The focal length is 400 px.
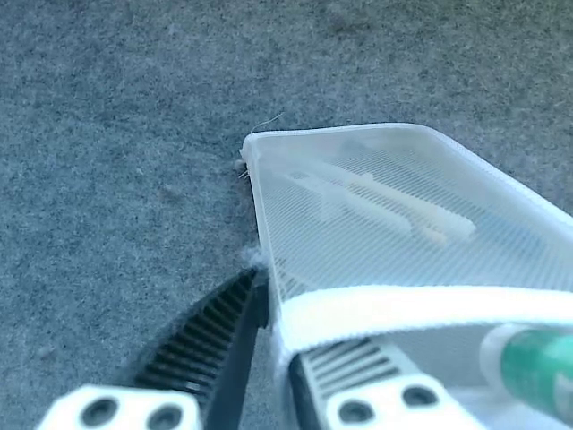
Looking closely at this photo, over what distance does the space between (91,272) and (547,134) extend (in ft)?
1.13

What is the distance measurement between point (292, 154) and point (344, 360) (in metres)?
0.22

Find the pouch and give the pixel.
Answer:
(394, 215)

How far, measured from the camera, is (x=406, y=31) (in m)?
0.32

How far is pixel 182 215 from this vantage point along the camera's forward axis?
295 mm

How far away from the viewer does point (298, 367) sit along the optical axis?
92mm

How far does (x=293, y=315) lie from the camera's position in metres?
0.10

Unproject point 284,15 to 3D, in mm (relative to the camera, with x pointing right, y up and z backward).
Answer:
(-1, 162, -325)

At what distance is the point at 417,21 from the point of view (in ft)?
1.04

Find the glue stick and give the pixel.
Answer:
(537, 362)

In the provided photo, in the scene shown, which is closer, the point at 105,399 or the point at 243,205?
the point at 105,399

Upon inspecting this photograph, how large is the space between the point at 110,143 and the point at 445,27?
0.896 feet

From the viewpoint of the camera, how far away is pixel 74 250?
0.963 ft

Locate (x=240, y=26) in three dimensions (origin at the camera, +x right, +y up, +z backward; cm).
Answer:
(-3.6, 15.4, -32.4)

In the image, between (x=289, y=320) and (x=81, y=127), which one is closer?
(x=289, y=320)

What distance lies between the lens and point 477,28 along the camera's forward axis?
12.40 inches

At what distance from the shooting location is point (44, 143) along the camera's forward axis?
31.1cm

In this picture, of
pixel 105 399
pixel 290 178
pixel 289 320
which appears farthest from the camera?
pixel 290 178

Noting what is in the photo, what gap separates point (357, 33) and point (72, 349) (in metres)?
0.31
